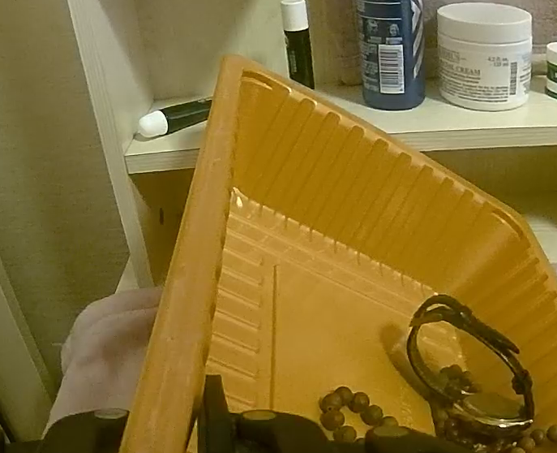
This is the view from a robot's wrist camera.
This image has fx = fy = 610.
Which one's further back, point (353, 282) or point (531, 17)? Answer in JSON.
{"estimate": "point (531, 17)"}

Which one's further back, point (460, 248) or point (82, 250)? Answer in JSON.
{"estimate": "point (82, 250)"}

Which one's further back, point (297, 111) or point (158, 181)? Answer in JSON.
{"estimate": "point (158, 181)"}

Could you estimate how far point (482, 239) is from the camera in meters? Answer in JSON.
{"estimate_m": 0.36}

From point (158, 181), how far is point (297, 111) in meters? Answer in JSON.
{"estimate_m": 0.12}

